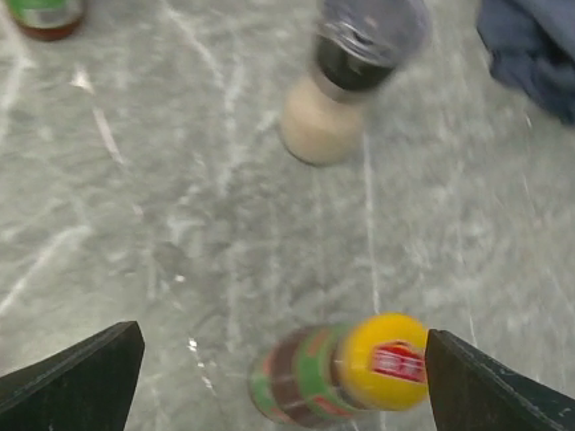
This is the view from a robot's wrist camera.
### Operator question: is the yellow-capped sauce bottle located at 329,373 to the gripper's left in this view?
no

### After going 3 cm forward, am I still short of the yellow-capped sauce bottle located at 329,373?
no

